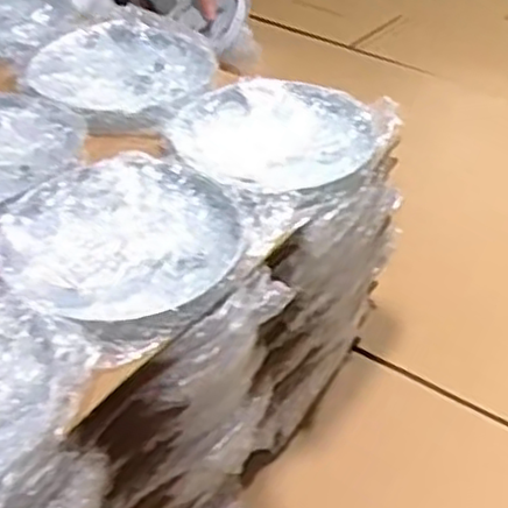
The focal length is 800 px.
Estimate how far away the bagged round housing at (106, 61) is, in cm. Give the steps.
Edges: (24, 68), (217, 68)
True span: about 14.5 cm
Apparent span = 217 - 24 = 193 px
Depth = focal length * true span / apparent span = 800 * 14.5 / 193 = 60.1 cm
